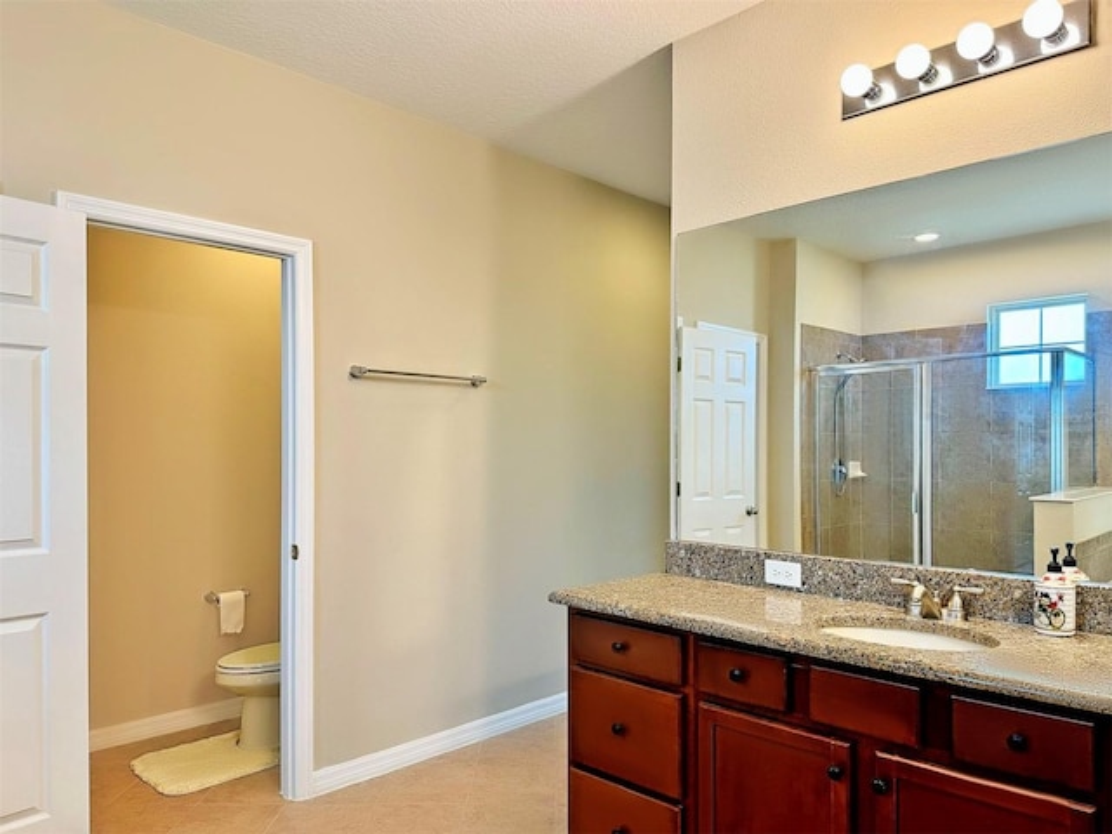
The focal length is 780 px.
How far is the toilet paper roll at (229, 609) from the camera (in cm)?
367.4
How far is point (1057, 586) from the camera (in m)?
1.781
